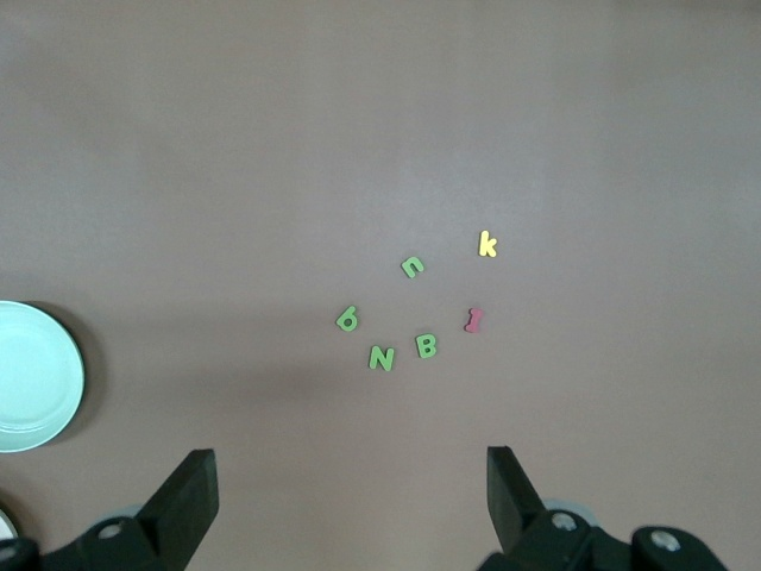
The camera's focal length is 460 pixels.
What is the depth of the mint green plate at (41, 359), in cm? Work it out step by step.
Real size ≈ 17.4 cm
Opposite edges: (42, 312), (42, 443)
Size in the image = 443 − 312 = 131 px
Distance = focal length × real size ÷ size in the image = 460 × 17.4 ÷ 131 = 61.1 cm
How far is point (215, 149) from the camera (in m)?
0.60
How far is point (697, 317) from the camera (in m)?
0.64
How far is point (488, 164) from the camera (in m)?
0.62
